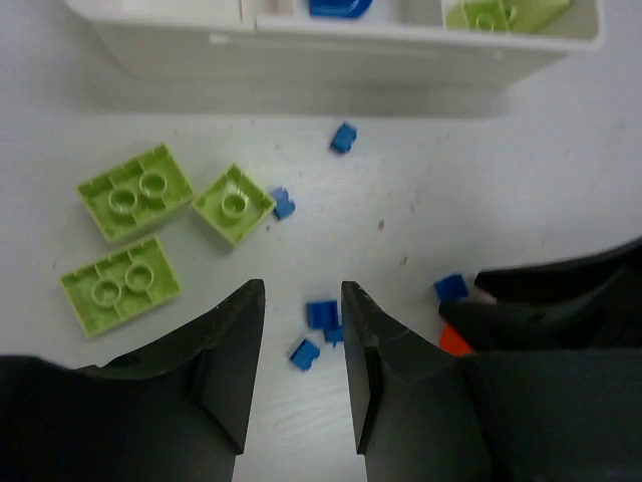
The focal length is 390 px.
Question: Which way should the camera pan to push the small blue brick seen at (451, 288) out of the frame as quickly as possible: right or left? Return JSON.
Answer: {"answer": "left"}

Question: Which way do you tap the lime-green brick seen at (132, 280), right or left in this view, to close the gap between it and the small blue brick seen at (451, 288)? Return JSON.
Answer: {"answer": "right"}

Question: Which side of the frame should the arm head for if it wants to touch the lime-green brick seen at (132, 280): right or left? Return JSON.
Answer: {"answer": "left"}

Question: With a left-right mirroring error, which side of the gripper would the two-stud green brick seen at (132, 196) show up on in the camera image, left or right? Return JSON.
Answer: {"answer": "right"}

Question: From the camera's view, which way would the two-stud green brick seen at (132, 196) have to be slid to move it away from the gripper, left or right? Return JSON.
Answer: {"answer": "left"}

